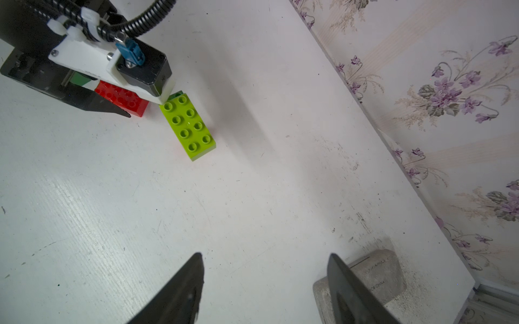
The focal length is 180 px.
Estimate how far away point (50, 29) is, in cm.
15.5
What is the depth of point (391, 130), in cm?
42.2
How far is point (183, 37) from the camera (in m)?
0.340
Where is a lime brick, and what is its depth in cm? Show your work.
Position in the image: (181, 114)
Opposite edges: (174, 132), (200, 117)
Size in pixels = sqrt((200 - 174)**2 + (132 - 117)**2) = 30 px
Actual size ~ 3.3 cm
Depth = focal length * actual size / size in pixels = 180 * 3.3 / 30 = 19.8 cm
